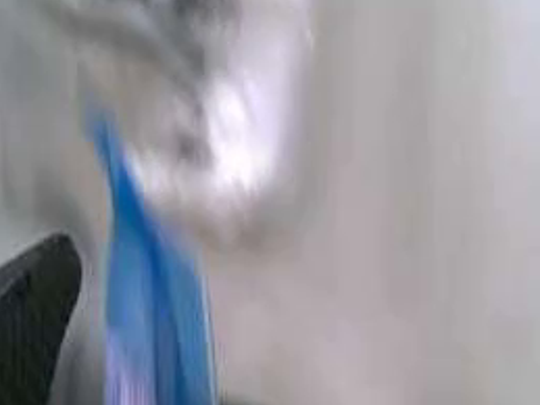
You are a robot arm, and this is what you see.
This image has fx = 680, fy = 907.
<question>Is it the surface at (509, 372) or the surface at (272, 84) that's closer to the camera?
A: the surface at (272, 84)
B: the surface at (509, 372)</question>
<answer>A</answer>
<question>what is distance of the surface at (526, 322) to the camera
A: 50.0 centimetres
B: 86.7 centimetres</question>
<answer>A</answer>
<question>How far away does the surface at (447, 36) sit from the point where this was shot?
A: 24.1 centimetres
B: 46.6 centimetres
C: 6.4 centimetres
D: 12.4 centimetres</question>
<answer>B</answer>
<question>How far does the camera sit from the surface at (482, 272)?
A: 49.8 centimetres
B: 32.1 centimetres</question>
<answer>A</answer>
<question>The surface at (244, 351) is how far from the camera?
A: 56.5 centimetres
B: 122.8 centimetres
C: 26.0 centimetres</question>
<answer>A</answer>
